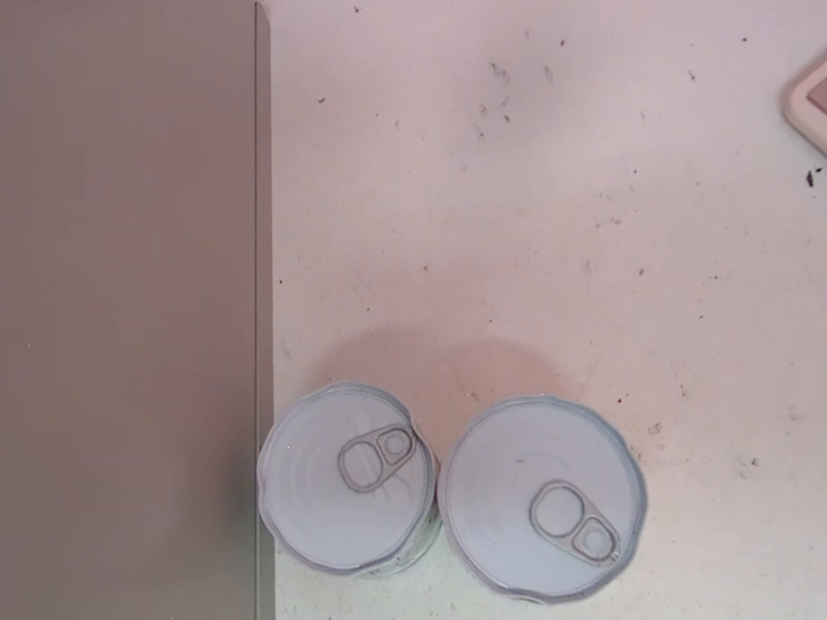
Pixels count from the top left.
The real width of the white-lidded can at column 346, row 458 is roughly 0.074 m.
